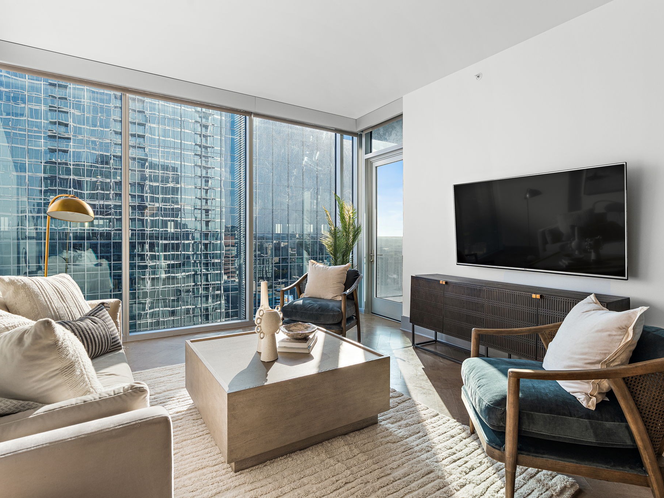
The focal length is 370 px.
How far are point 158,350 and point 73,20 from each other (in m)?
2.92

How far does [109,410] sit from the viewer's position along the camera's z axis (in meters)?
1.03

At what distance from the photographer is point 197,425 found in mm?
2132

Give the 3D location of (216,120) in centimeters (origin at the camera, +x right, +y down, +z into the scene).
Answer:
(-138, -153, 438)

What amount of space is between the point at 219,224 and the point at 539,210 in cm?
337

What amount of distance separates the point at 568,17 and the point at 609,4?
0.83 feet

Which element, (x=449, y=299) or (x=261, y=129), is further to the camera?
(x=261, y=129)

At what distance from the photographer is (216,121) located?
438 centimetres

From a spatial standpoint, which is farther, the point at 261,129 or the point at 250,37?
the point at 261,129

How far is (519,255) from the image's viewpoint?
3.18m

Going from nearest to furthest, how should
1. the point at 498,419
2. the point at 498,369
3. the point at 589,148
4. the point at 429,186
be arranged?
the point at 498,419 < the point at 498,369 < the point at 589,148 < the point at 429,186

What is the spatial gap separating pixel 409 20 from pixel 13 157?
374 cm

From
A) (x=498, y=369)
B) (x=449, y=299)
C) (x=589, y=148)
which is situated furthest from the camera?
(x=449, y=299)

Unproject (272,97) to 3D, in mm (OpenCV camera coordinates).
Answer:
(-729, -1865, 4493)

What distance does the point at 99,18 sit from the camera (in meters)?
2.88

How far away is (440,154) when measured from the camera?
3.96 m

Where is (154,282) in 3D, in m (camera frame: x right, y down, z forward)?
(-1.97, 0.37, 4.06)

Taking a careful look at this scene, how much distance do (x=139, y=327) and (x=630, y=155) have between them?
4684 millimetres

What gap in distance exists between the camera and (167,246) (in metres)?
4.11

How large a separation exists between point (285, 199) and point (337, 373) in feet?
10.9

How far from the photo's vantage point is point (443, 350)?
363 centimetres

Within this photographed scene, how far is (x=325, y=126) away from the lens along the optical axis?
5.07m

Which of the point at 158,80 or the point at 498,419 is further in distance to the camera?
the point at 158,80
